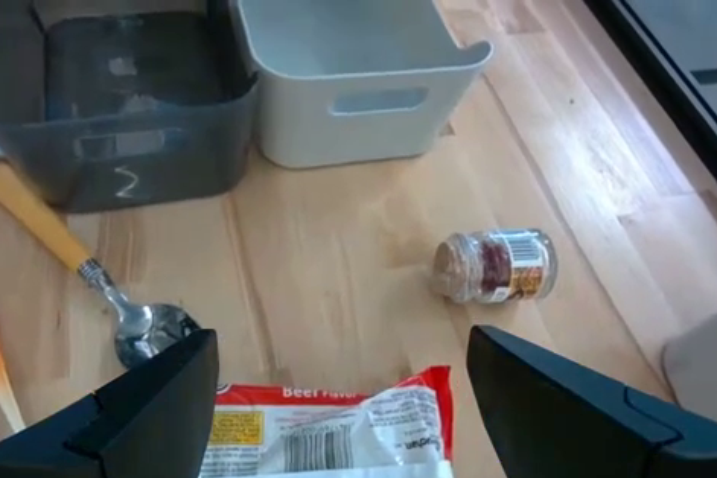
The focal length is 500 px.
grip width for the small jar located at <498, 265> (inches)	1.6
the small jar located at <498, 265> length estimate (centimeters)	6.5
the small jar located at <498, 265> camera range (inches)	10.4
